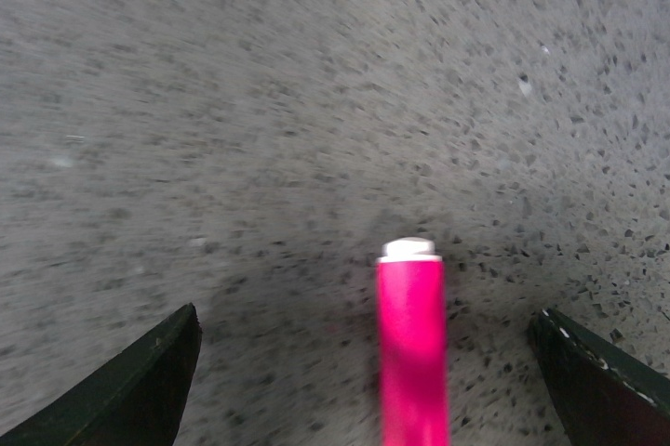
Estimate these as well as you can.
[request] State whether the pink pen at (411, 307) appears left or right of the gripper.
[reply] right
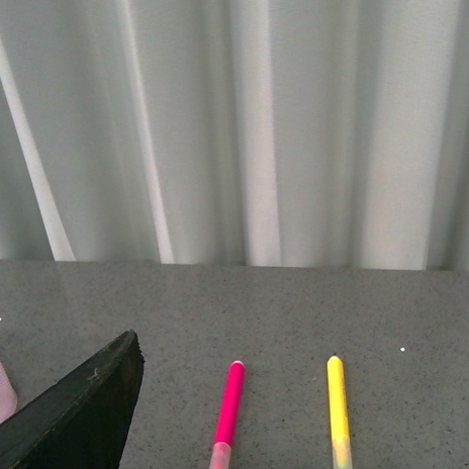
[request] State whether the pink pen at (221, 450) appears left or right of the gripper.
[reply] left
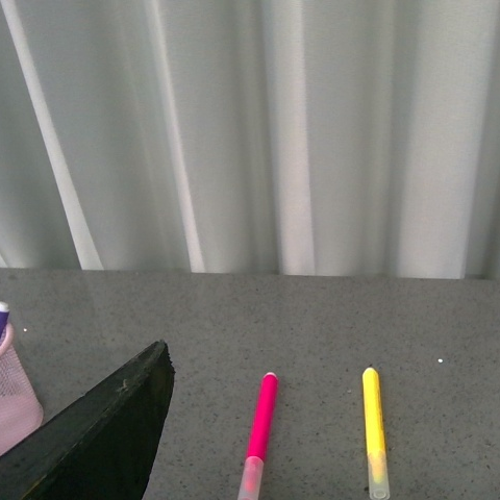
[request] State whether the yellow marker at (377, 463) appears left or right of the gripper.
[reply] right
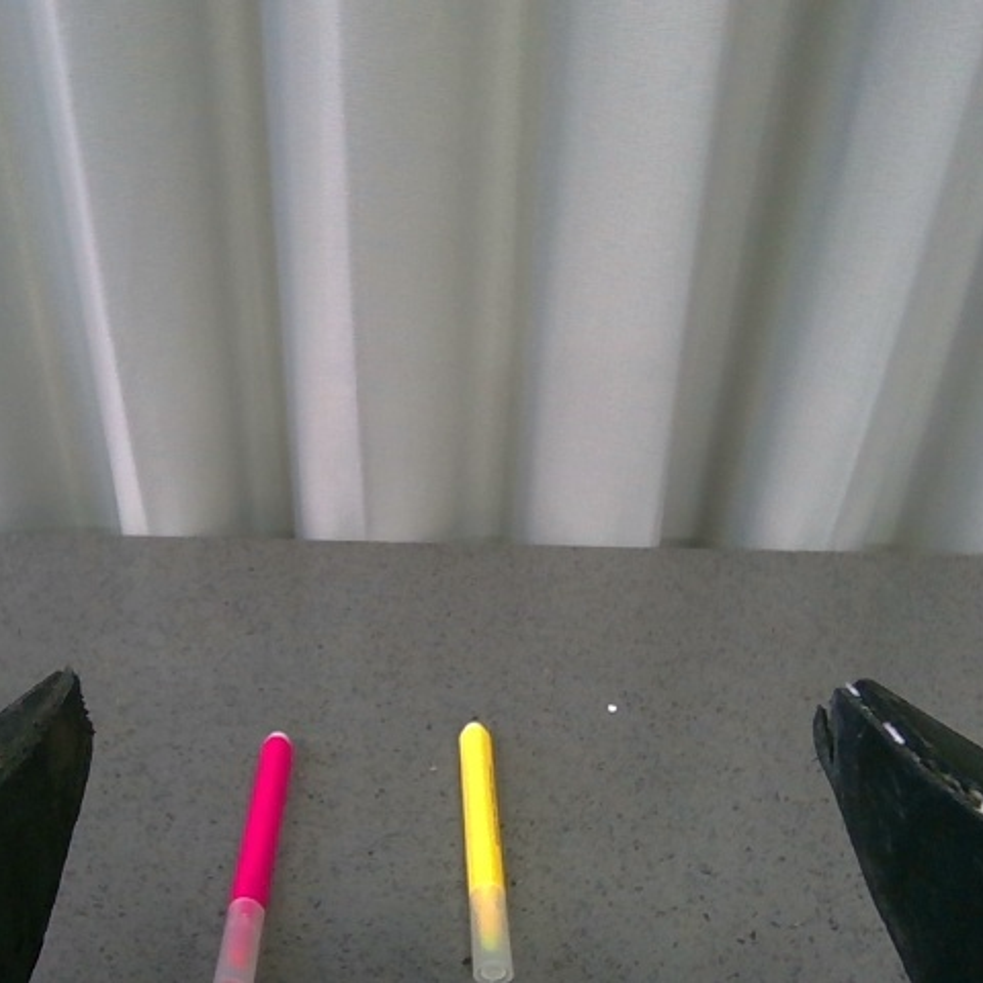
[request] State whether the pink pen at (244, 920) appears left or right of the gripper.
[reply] left
